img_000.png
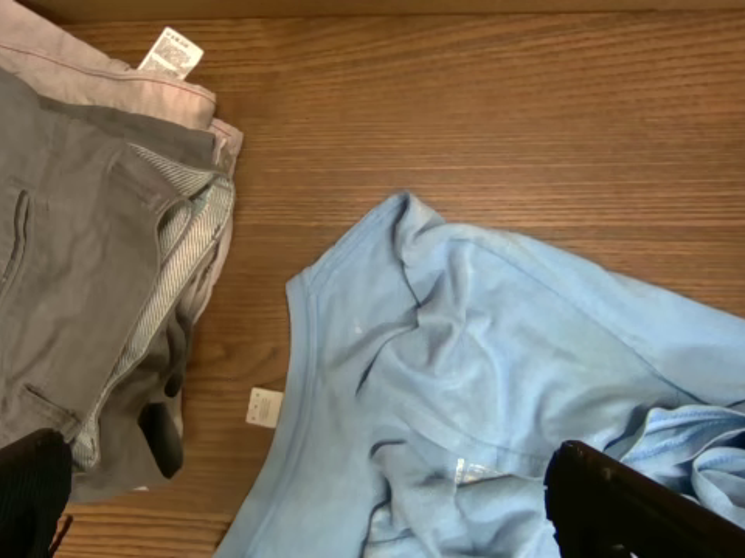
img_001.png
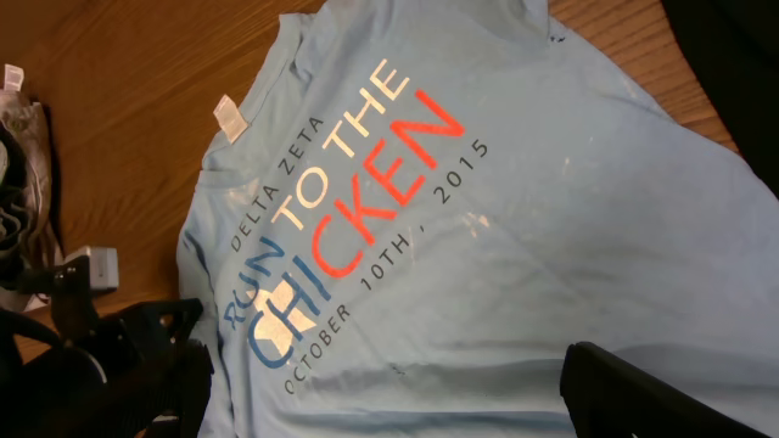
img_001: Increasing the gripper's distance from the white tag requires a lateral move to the right.
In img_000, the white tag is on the left.
